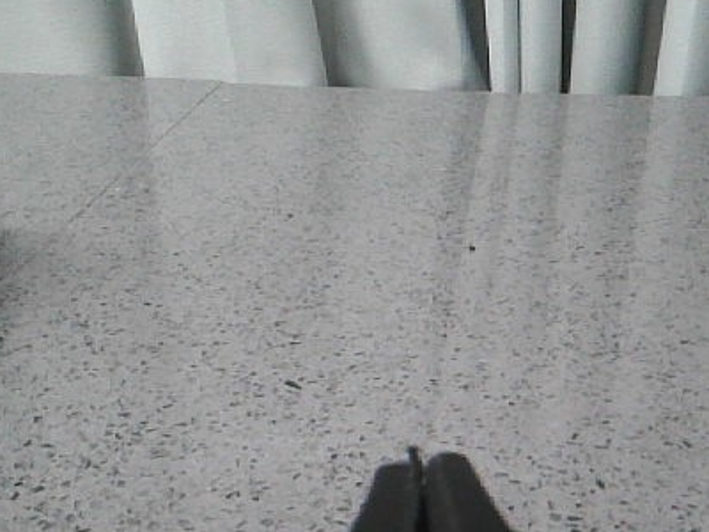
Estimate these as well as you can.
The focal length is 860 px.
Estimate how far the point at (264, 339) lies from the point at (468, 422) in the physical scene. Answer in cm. 8.3 centimeters
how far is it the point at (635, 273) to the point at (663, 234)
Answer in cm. 4.4 centimeters
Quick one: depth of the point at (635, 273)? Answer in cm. 34.3 centimeters
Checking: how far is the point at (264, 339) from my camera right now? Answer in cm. 30.4 centimeters
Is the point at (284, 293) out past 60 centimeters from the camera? No
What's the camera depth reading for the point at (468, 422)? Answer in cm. 25.7 centimeters
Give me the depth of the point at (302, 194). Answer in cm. 42.9 centimeters
